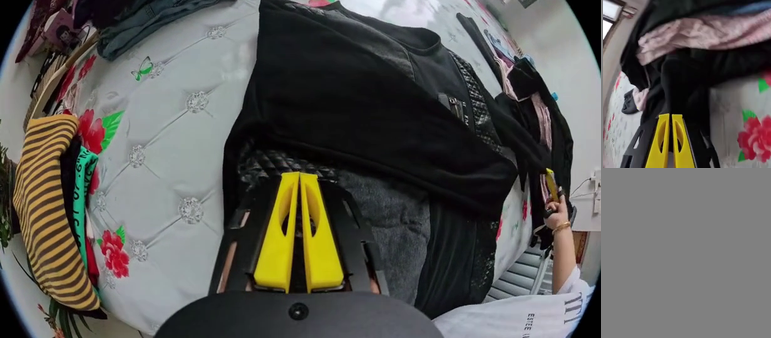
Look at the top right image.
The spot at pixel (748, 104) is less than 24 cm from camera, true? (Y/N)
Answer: Y
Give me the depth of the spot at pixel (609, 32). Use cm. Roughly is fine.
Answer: 151
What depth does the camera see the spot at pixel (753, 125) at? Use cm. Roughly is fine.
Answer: 16
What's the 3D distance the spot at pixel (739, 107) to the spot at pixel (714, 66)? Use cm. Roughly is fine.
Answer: 10
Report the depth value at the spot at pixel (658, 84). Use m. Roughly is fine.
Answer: 0.37
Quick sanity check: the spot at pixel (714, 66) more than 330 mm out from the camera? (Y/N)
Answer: N
